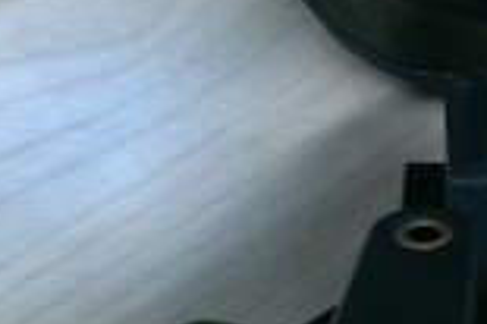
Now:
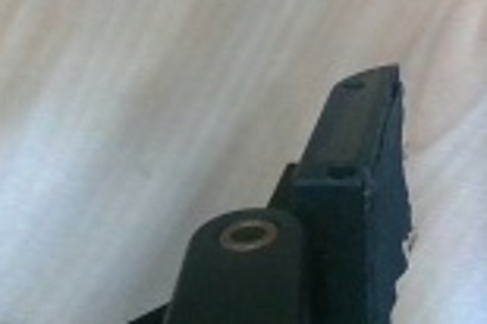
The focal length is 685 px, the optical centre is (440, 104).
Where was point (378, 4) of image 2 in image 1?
out of view
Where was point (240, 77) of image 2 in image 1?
out of view
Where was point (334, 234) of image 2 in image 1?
on the gripper
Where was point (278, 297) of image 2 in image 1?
on the gripper
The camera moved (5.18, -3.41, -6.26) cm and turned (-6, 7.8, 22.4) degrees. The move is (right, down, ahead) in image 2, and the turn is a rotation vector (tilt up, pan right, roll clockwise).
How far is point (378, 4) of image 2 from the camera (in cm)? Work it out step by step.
In image 1: out of view, so can't triangulate
Depth by eye ≈ 20.6 cm
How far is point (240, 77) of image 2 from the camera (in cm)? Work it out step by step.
In image 1: out of view, so can't triangulate
Depth by eye ≈ 19.8 cm
